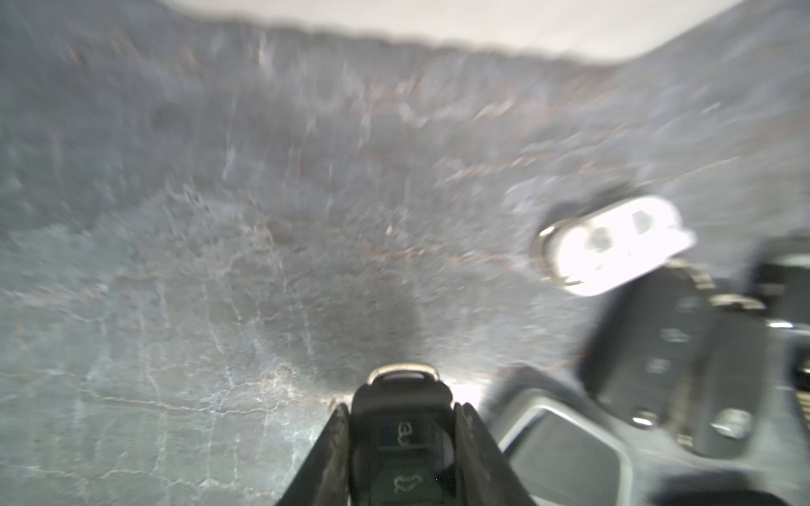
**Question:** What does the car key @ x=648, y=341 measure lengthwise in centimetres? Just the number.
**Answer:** 6.9

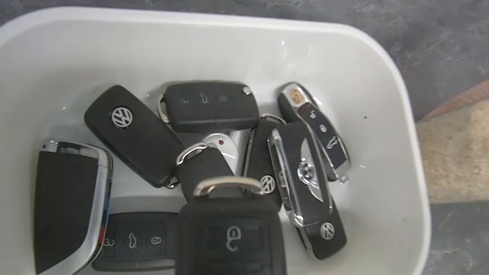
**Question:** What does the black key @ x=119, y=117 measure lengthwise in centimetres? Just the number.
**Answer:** 6.2

